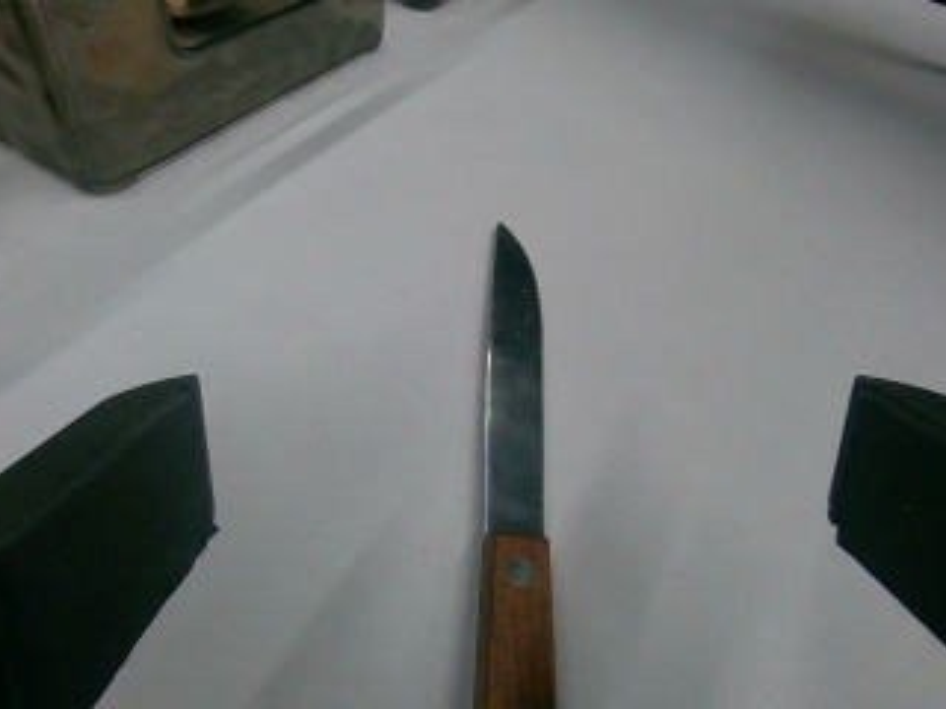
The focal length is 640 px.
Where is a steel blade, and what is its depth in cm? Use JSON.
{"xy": [515, 332], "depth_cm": 17.7}
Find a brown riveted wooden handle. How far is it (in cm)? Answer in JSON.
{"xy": [515, 680], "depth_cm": 10.9}
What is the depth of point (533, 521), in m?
0.140
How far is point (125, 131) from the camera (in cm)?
18.3
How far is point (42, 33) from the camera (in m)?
0.155
